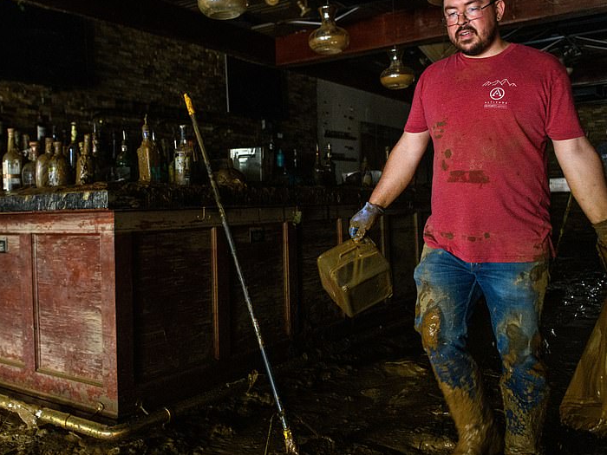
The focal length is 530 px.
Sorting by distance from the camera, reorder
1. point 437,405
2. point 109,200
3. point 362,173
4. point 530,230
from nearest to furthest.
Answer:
point 530,230, point 109,200, point 437,405, point 362,173

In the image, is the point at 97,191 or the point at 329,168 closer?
the point at 97,191

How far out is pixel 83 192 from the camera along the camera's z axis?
244 cm

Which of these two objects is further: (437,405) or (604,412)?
(437,405)

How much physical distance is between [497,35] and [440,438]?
1.68 metres

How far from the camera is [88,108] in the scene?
5.70 m

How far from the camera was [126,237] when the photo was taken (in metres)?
2.46

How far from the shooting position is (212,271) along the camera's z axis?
2.93m

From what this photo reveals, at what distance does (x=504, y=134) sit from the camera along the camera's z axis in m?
1.85

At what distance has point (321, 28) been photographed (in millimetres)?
4566

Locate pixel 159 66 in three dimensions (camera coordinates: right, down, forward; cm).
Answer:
(-181, -203, 657)

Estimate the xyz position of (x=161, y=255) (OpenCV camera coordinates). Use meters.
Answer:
(-0.72, 0.14, 2.66)

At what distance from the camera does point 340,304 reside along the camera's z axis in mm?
2251

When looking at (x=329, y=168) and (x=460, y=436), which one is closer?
(x=460, y=436)

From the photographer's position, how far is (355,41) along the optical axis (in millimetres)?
6761

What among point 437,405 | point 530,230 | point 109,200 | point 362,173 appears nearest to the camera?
point 530,230

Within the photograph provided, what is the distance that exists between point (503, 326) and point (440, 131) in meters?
0.74

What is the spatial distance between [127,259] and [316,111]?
7.09 m

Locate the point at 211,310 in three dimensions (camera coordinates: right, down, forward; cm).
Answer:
(-51, 46, 293)

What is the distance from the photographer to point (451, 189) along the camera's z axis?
196 cm

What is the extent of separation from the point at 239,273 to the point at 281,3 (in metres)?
4.72

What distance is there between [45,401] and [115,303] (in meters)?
0.77

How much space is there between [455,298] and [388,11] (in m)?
5.31
